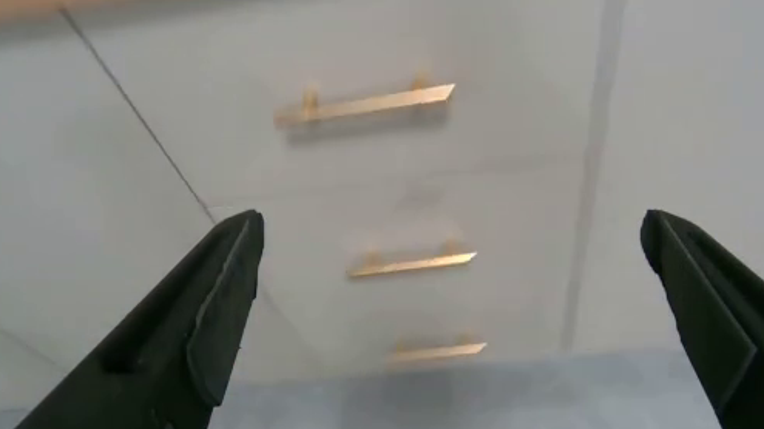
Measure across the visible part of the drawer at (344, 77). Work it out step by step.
Actual size ≈ 40.8 cm
Edges: (137, 108), (597, 40)
Size in pixels = √((597 - 137)² + (108 - 40)²) = 465 px
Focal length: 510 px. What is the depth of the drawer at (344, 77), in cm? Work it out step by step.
Distance from the camera = focal length · actual size / size in pixels = 510 · 40.8 / 465 = 44.7 cm
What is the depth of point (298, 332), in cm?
76.1
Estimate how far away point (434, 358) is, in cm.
86.9
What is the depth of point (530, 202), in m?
0.583
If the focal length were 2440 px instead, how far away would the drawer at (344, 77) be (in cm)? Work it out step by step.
Distance from the camera = focal length · actual size / size in pixels = 2440 · 40.8 / 465 = 214.1 cm
